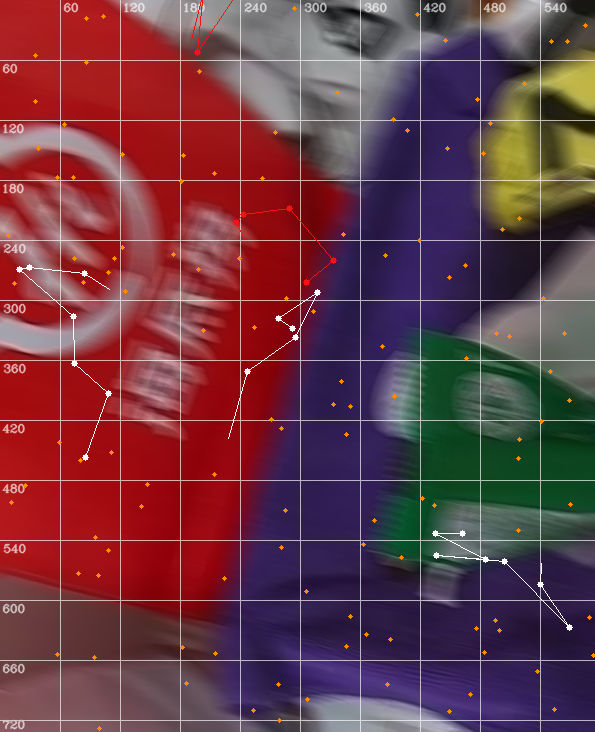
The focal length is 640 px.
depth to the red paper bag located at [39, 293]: 8 inches.
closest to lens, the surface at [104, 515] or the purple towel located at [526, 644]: The purple towel located at [526, 644].
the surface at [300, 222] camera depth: 12 inches.
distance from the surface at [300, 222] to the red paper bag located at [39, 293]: 5 inches.
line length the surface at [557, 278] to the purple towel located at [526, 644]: 6 inches.
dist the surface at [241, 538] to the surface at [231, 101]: 8 inches.
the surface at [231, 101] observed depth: 11 inches.
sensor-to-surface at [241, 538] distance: 10 inches.
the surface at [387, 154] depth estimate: 13 inches.
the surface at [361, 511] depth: 10 inches.
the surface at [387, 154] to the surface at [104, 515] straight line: 9 inches.
